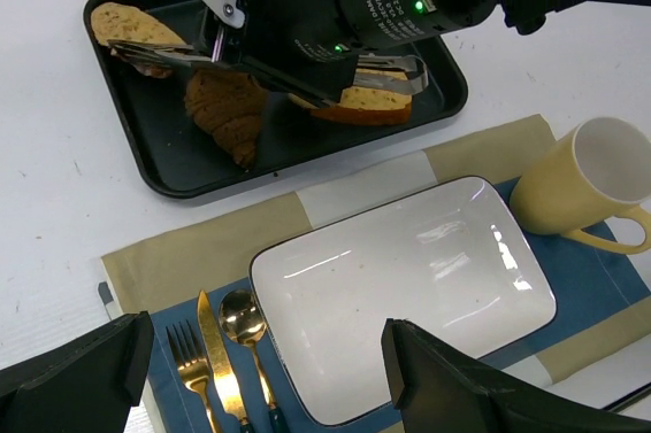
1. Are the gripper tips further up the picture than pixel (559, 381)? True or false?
True
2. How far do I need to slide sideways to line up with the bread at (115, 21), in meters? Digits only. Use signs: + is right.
-0.153
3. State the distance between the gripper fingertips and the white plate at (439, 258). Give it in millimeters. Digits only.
304
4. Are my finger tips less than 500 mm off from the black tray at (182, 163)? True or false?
True
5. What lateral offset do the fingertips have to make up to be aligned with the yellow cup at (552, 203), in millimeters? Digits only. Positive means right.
240
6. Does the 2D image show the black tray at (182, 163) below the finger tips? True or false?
False
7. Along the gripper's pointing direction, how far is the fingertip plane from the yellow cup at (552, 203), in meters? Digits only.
0.218
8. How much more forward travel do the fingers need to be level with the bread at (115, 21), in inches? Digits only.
14.4
